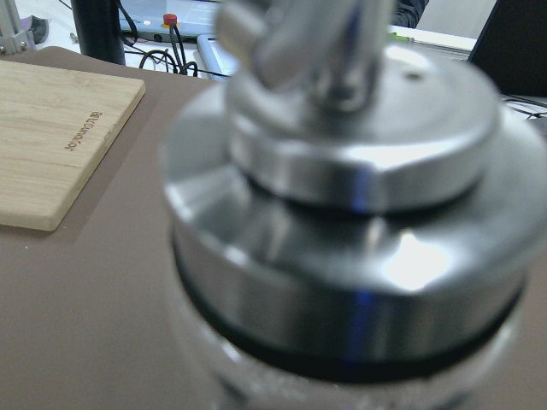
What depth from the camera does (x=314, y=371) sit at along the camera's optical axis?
0.18 metres

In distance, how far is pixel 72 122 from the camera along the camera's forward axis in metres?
0.40

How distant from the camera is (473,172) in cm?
22.6

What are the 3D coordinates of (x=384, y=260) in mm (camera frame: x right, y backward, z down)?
(51, -184, 27)

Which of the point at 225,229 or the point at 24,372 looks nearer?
the point at 225,229

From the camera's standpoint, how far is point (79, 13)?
0.62m

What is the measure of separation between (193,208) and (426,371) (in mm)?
150

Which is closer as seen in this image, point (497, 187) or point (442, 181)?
point (442, 181)

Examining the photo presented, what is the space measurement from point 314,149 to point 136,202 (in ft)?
0.71

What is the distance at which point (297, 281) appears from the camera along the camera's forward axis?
0.17 metres

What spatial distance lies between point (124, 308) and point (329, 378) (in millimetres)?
162

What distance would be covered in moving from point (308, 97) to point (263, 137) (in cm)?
3.3

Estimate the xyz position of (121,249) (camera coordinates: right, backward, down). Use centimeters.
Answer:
(-12.1, -31.4, 3.7)

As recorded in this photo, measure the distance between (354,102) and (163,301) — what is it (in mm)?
190

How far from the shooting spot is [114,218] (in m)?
0.34

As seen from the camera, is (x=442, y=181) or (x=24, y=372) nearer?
(x=442, y=181)

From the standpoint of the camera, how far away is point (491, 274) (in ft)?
0.70

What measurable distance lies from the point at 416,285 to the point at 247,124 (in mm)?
118

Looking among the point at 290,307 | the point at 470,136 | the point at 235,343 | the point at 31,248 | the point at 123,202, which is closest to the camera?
the point at 290,307

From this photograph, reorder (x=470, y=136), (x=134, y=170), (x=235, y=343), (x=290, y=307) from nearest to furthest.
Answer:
(x=290, y=307) < (x=235, y=343) < (x=470, y=136) < (x=134, y=170)

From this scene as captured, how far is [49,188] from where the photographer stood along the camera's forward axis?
0.33m

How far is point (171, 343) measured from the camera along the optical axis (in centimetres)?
26.3

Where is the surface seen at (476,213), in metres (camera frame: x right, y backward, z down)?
(0.113, -0.222, 0.005)
